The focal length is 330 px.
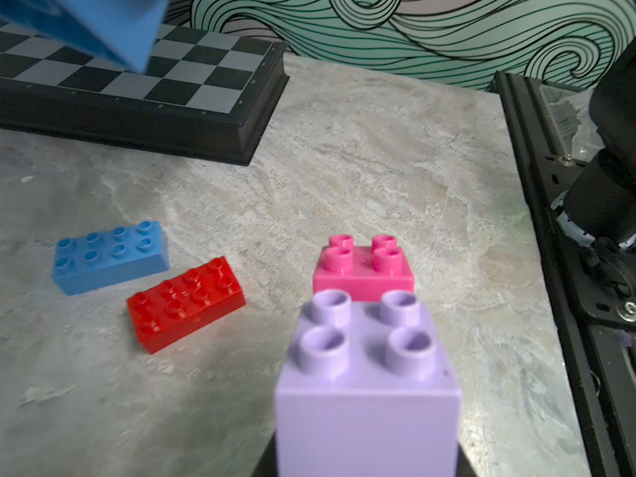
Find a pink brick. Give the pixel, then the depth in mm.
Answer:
[364,274], 89 mm

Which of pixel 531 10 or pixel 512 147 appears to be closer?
pixel 512 147

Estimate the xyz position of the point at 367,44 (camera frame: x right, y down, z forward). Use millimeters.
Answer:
(81, -289, 513)

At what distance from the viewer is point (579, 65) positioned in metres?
0.442

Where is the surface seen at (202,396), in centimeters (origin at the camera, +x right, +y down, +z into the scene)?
(-6.6, 8.7, 20.3)

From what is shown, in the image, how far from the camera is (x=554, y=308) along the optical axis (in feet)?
0.778

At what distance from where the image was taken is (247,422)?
0.193 meters

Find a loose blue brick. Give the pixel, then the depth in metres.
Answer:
(109, 254), 0.242 metres

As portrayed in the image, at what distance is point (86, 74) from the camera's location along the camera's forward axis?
34.5 cm

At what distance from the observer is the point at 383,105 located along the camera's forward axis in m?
0.411

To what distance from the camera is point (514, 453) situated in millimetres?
178

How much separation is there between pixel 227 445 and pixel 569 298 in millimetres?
261

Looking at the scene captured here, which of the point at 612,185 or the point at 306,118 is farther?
the point at 306,118

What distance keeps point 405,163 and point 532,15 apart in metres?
0.313

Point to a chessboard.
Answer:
(102, 70)

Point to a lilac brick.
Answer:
(368,397)

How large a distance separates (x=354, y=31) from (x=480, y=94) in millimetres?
216

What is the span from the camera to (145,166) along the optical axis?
327 millimetres

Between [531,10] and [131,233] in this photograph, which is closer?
[131,233]

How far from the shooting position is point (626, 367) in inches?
7.98

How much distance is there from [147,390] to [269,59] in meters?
0.329
